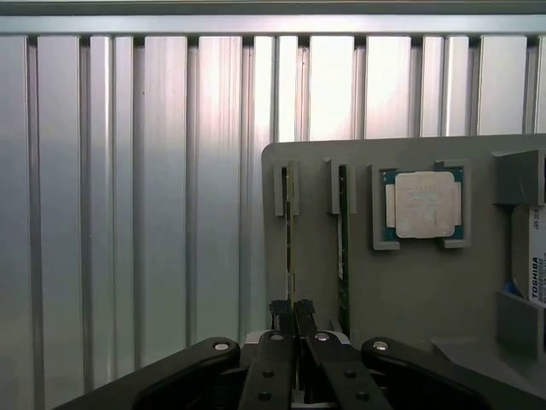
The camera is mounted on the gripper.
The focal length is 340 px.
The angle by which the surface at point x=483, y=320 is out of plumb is 88 degrees.
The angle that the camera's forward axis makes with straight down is 3 degrees.
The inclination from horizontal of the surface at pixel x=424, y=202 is 1 degree.
